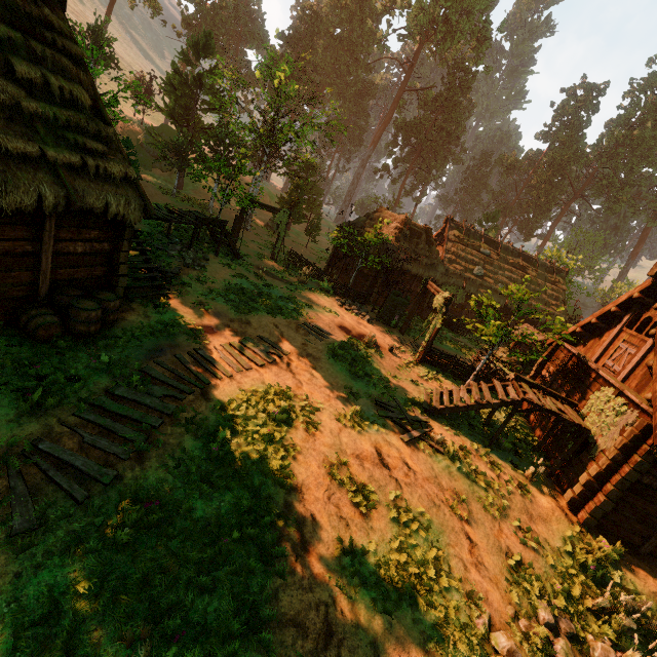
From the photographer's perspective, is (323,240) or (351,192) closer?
(323,240)

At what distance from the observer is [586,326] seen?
47.4 ft

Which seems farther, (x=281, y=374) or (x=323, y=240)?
(x=323, y=240)

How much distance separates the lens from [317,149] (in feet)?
198

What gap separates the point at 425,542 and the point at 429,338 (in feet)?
33.3

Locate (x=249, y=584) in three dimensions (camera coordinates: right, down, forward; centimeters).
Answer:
(-126, 412, 529)

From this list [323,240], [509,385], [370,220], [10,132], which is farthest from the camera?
[323,240]

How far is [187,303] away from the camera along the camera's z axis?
1257 cm

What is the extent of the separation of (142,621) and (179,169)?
32346mm

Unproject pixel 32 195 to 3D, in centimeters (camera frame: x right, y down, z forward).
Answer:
(-609, -273, 675)

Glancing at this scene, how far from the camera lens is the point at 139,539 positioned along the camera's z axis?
511 cm

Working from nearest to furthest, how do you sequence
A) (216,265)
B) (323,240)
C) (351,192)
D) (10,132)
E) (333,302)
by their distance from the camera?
(10,132) < (216,265) < (333,302) < (323,240) < (351,192)

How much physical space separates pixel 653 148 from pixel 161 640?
73.7 m

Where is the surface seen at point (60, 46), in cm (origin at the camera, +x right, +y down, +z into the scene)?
(-664, -697, 812)

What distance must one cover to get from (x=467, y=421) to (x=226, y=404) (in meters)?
8.97

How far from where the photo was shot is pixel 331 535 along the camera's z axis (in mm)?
6602

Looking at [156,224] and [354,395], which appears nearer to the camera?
[354,395]

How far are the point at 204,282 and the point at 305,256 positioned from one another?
1896 cm

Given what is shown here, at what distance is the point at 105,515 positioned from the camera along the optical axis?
5.13 m

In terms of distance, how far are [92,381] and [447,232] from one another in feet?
90.6

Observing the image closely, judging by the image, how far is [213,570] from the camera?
5215 millimetres

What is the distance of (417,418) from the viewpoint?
11.1 meters

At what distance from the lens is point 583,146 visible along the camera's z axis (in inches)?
2221
